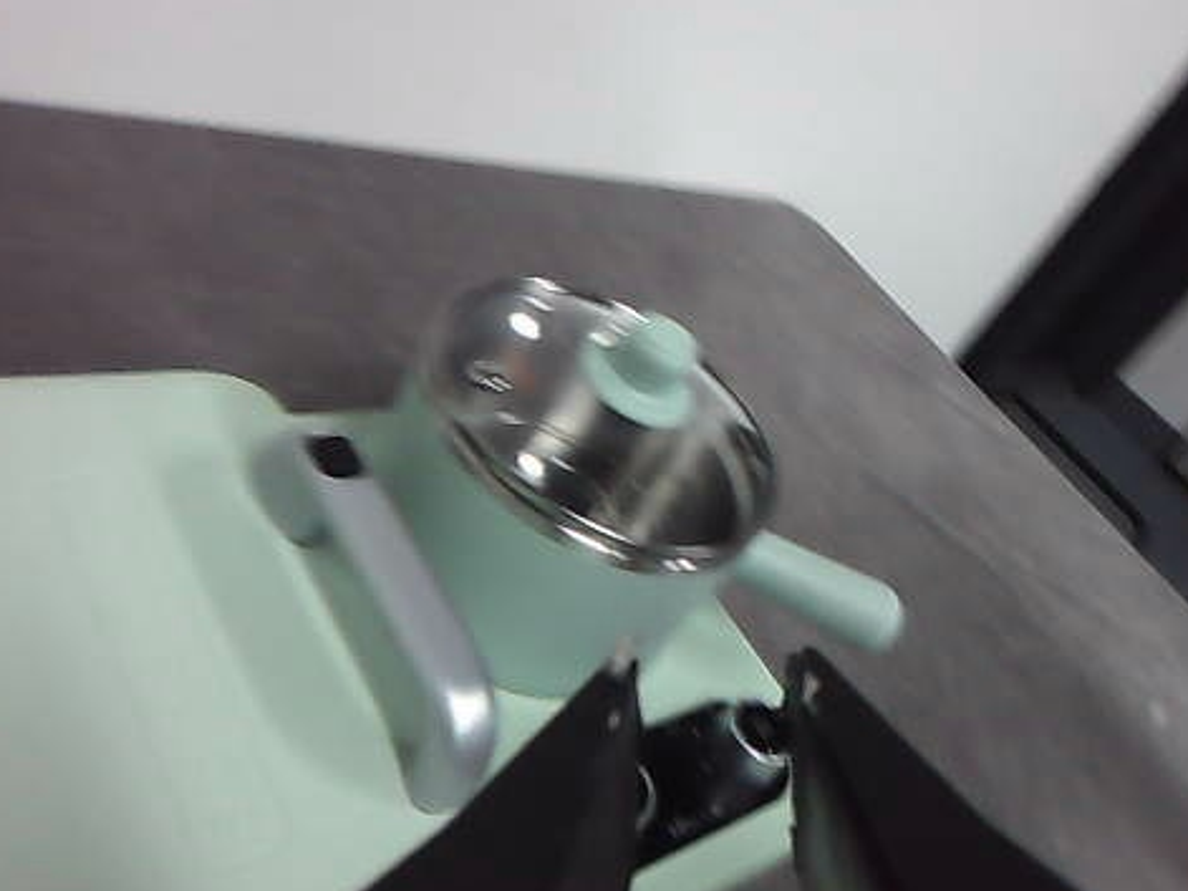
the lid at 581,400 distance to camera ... 17.5 inches.
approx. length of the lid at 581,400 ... 5.8 inches.
